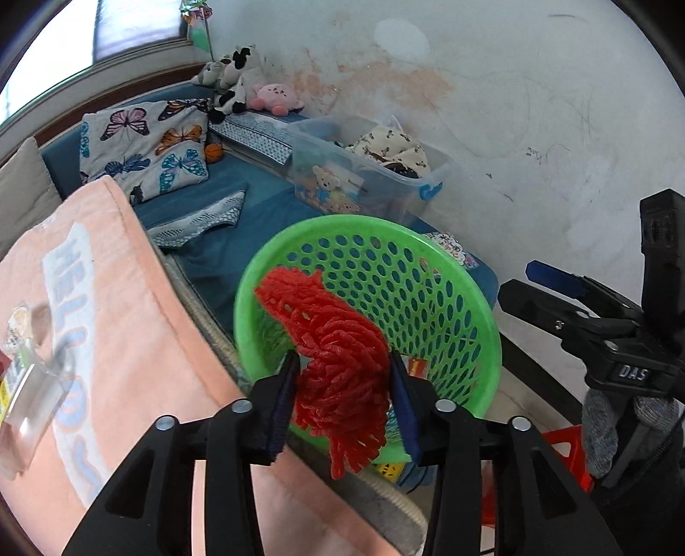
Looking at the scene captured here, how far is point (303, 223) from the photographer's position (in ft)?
0.901

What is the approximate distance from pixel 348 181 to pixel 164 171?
690 millimetres

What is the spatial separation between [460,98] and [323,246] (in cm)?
66.1

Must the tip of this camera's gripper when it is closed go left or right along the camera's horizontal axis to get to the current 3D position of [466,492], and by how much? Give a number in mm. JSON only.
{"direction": "right", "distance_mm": 28}

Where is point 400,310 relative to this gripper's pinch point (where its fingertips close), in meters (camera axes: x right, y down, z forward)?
(0.086, -0.006, 0.252)

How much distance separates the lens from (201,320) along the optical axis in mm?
205

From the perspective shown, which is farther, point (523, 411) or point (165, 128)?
point (523, 411)

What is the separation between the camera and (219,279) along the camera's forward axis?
0.578 metres

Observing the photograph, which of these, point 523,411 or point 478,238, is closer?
point 478,238

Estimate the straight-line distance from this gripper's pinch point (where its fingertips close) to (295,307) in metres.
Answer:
0.035

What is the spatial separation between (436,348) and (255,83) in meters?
1.163

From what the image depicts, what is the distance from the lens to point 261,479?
0.445ft

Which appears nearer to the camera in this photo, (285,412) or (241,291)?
(285,412)

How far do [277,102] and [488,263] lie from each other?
3.258 feet

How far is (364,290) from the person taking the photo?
15.27 inches

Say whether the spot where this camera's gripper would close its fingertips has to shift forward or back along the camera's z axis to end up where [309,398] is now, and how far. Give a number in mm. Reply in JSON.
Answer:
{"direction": "back", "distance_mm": 26}

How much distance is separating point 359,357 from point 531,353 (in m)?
1.092

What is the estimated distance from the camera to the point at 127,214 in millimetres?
258

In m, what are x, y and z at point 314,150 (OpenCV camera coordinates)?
(-0.074, -0.380, 0.642)

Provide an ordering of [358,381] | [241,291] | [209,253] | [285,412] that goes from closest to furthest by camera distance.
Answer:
[285,412] → [358,381] → [241,291] → [209,253]

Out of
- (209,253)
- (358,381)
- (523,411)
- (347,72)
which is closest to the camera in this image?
(358,381)

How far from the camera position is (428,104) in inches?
24.42

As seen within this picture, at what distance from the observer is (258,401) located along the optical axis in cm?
8.0

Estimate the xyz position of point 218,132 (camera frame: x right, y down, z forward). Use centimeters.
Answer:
(-54.0, -69.1, 90.5)

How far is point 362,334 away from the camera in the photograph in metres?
0.116

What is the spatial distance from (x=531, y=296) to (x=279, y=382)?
123 millimetres

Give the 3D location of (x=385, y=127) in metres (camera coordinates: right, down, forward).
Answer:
(0.121, -0.455, 0.628)
